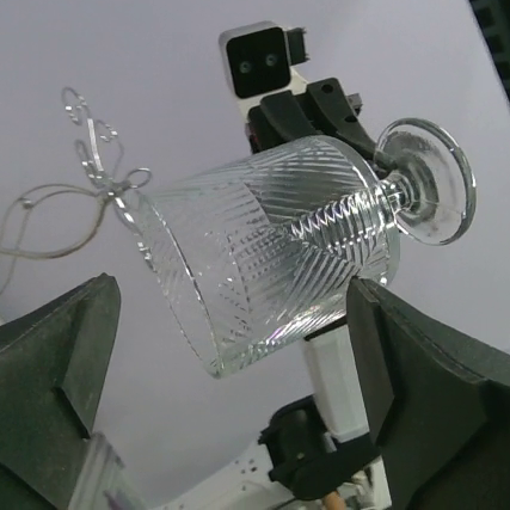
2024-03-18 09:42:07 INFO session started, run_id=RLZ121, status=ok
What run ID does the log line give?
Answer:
The run ID in the log line is RLZ121.
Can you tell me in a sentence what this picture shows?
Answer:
A clear, ribbed, stemmed glass is seen up close between dark gripper fingers, with robot arm parts and a looped, wire-like ornament nearby.
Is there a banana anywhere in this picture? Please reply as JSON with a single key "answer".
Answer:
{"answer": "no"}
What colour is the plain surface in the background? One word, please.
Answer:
Grey
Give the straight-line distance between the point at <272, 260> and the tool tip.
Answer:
About 2.2 cm
